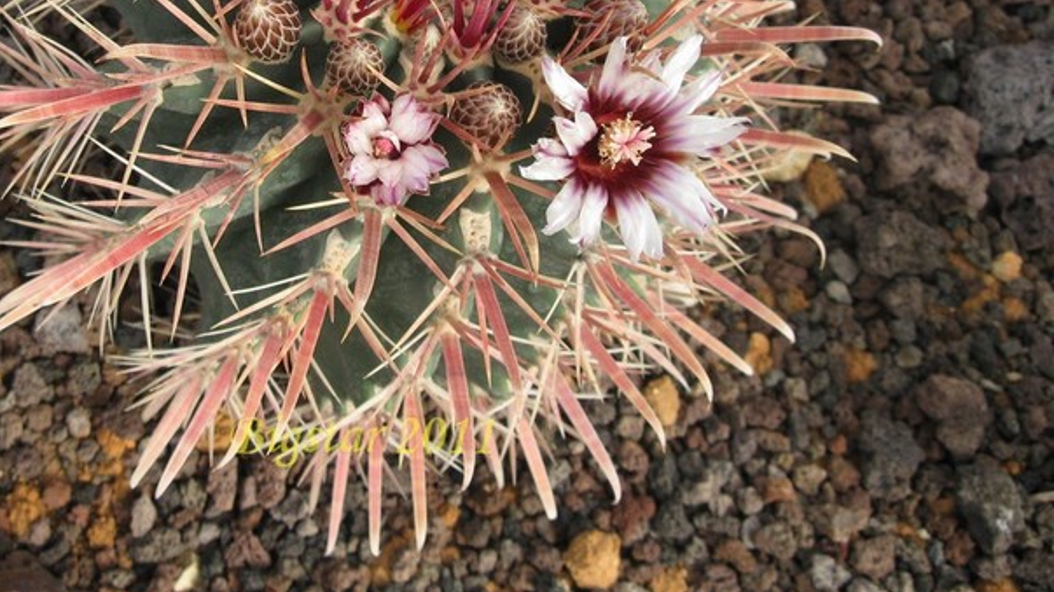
Query: What's the distance from my viewpoint to the dark volcanic rock near column 932, row 154? I need it in m. Roughly is fine. Reply in plain English.
Result: Looking through the camera, the dark volcanic rock near column 932, row 154 is about 0.61 m away.
Query: Measure point column 401, row 25 to the dark volcanic rock near column 932, row 154, straight line. I need it in m. Roughly is fine. Reply in plain English.
Result: The estimated distance from the dark volcanic rock near column 932, row 154 to point column 401, row 25 is 0.23 m.
Query: Out of point column 925, row 212 and point column 401, row 25, which one is the farther away? Reply in plain English.
Result: Between point column 925, row 212 and point column 401, row 25, the one lying at greater depth is point column 925, row 212.
Query: Point column 925, row 212 to the cactus crown near column 401, row 63, how far? I need it in m. Roughly is fine. Reply in plain English.
Result: A straight line from point column 925, row 212 to the cactus crown near column 401, row 63 would be 0.23 m long.
Query: Let me know the depth of the cactus crown. I need it in m. Roughly is fine. Reply in plain English.
Result: From where the picture was taken, the cactus crown is about 0.46 m away.
Query: Q: distance between point column 839, row 252 and point column 490, row 128? I need it in m. Roughly is fine. Reply in plain English.
Result: Measured point to point, point column 839, row 252 and point column 490, row 128 are 0.21 m apart.
Query: Point column 490, row 128 or point column 839, row 252: which one is farther away from the camera? Reply in plain English.
Result: Of point column 490, row 128 and point column 839, row 252, the one with the larger depth is point column 839, row 252.
